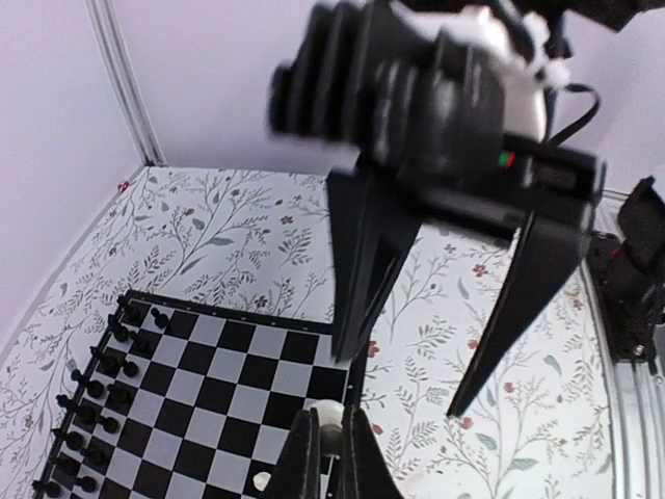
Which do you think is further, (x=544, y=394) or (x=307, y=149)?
(x=307, y=149)

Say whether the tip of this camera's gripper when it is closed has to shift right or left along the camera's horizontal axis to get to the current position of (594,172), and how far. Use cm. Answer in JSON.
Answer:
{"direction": "right", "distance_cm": 8.6}

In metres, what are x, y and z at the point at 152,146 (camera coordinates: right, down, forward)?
(-0.344, -0.191, 0.611)

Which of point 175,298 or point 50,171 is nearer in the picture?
point 175,298

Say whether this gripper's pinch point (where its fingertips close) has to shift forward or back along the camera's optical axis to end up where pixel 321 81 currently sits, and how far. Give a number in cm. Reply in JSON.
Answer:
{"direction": "back", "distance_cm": 4.0}

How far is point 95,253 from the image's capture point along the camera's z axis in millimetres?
438

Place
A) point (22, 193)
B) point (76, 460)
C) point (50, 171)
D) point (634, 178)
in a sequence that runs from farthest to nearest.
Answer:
point (634, 178)
point (50, 171)
point (22, 193)
point (76, 460)

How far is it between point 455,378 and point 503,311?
230mm

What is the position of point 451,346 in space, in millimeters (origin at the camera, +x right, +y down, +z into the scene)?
(119, 100, 323)

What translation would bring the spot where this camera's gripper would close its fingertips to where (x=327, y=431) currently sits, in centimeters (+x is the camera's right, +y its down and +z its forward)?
(-0.1, 0.5, 0.3)

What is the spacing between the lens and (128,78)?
1.669ft

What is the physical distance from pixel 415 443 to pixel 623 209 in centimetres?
31.6

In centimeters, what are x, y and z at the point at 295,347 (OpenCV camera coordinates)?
(-3.1, 9.5, 31.6)

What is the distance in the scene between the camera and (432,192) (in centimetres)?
12.5

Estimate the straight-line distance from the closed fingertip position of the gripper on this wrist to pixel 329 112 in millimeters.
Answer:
83

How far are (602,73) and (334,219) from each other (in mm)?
500

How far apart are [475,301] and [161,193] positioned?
0.476 m

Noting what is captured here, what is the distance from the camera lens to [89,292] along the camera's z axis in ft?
1.278

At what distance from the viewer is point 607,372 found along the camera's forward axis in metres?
0.277

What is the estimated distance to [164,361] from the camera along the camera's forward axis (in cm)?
30.8

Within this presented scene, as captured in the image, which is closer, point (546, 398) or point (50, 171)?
point (546, 398)

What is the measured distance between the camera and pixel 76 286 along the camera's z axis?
0.397 m

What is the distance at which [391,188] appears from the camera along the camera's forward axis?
14.4 cm

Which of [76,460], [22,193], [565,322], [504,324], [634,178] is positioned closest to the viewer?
[504,324]

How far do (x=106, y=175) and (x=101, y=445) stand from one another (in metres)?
0.457

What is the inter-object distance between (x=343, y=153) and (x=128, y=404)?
1.419ft

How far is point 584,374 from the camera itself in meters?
0.281
